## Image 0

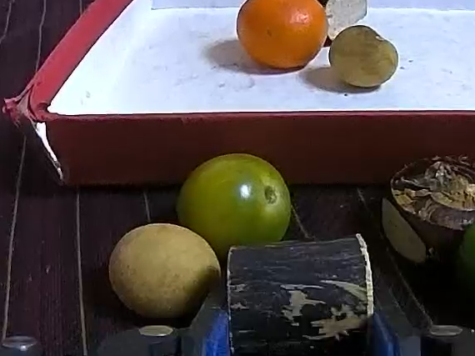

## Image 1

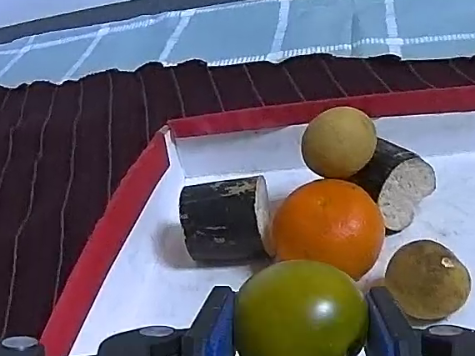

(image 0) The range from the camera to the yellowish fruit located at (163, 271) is 160 millimetres.
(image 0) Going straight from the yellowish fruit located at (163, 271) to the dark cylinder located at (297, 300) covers 42 millimetres.
